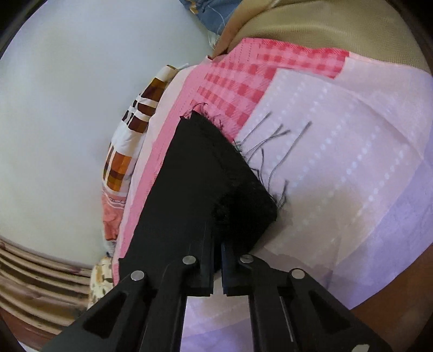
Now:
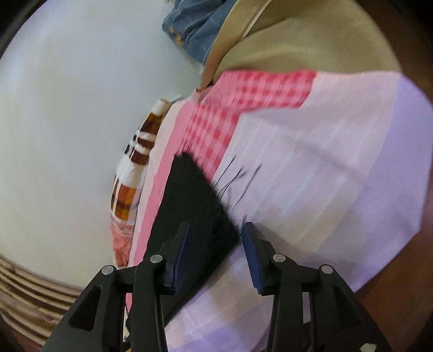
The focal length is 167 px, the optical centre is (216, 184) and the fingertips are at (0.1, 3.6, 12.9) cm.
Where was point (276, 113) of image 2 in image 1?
[318, 74]
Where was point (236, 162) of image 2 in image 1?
[272, 118]
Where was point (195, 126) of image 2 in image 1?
[211, 85]
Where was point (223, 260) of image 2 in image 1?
[258, 241]
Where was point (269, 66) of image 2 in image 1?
[296, 40]
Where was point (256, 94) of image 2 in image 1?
[280, 63]
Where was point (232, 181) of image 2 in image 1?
[266, 140]
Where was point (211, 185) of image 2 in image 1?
[234, 144]
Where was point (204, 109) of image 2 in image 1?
[225, 67]
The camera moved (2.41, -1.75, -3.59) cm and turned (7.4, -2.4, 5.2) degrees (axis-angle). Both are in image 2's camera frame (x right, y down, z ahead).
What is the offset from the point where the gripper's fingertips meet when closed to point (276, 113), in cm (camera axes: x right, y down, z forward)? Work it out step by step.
Same point in image 1: (318, 74)
Lens distortion: too large to triangulate
Depth ≈ 13.9 cm
Right of the camera ≈ 5.6 cm
Down from the camera ≈ -6.6 cm
Offset = (right, down, depth) - fingertips = (5.6, -6.6, 13.9) - (0.1, 3.6, 12.9) = (5.5, -10.2, 1.0) cm
Is that point where the fingertips would close? no
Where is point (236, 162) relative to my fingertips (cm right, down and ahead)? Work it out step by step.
Same point in image 1: (272, 118)
Lens distortion: too large to triangulate
Depth ≈ 14.9 cm
Right of the camera = (x - centre x) × depth / focal length = (236 - 216) × 14.9 / 167 = 1.8 cm
Down from the camera = (y - centre y) × depth / focal length = (162 - 184) × 14.9 / 167 = -2.0 cm
Offset = (right, down, depth) - fingertips = (1.8, -2.0, 14.9) - (0.1, 3.6, 12.9) = (1.7, -5.6, 2.0) cm
Is that point where the fingertips would close? no
